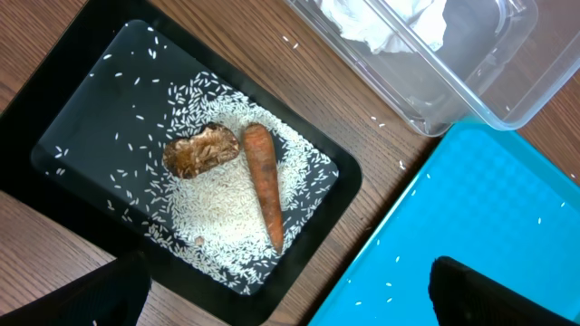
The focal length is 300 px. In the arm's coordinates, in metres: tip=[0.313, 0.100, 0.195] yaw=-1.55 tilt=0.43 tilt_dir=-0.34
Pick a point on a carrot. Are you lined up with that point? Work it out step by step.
Carrot: at (263, 185)
Spot straight below the gripper: (258, 190)
Gap right in the image ≈ 0.003 m
Gap up in the image ≈ 0.005 m
Image right, in the arm's axes = (cos(yaw), sin(yaw)) = (cos(-1.55), sin(-1.55)) = (0.021, -1.000)
Image up, in the arm's axes = (-sin(yaw), cos(yaw)) = (1.000, 0.021)
Move = gap right × image right + gap up × image up = 0.003 × (0.021, -1.000) + 0.005 × (1.000, 0.021) = (0.005, -0.003) m
Goal = tip + move = (0.313, 0.100) + (0.005, -0.003) = (0.318, 0.097) m
Distance to move = √(0.005² + (-0.003)²) = 0.006 m
Lined up (within 0.02 m)? 0.006 < 0.02, so yes
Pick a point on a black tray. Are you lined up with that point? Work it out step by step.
Black tray: at (100, 118)
Spot straight below the gripper: (258, 190)
Gap right in the image ≈ -0.144 m
Gap up in the image ≈ 0.065 m
Image right, in the arm's axes = (cos(yaw), sin(yaw)) = (cos(-1.55), sin(-1.55)) = (0.021, -1.000)
Image up, in the arm's axes = (-sin(yaw), cos(yaw)) = (1.000, 0.021)
Move = gap right × image right + gap up × image up = -0.144 × (0.021, -1.000) + 0.065 × (1.000, 0.021) = (0.062, 0.145) m
Goal = tip + move = (0.313, 0.100) + (0.062, 0.145) = (0.375, 0.245) m
Distance to move = √(0.062² + 0.145²) = 0.158 m
Lined up (within 0.02 m)? 0.158 ≥ 0.02, so no
